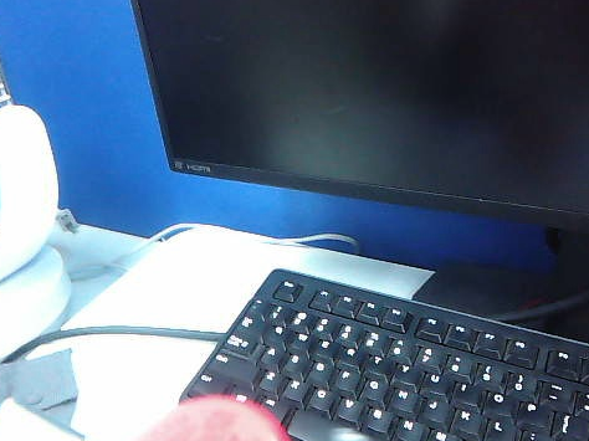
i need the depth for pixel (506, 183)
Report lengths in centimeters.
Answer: ~32.2 cm
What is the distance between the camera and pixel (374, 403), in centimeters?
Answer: ~35.3 cm
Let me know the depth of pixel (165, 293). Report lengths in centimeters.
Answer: ~51.0 cm
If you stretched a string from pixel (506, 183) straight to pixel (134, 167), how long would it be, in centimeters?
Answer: ~45.0 cm
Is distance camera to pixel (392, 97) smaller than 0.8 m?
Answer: yep
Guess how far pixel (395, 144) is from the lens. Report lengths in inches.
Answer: ~13.3 in
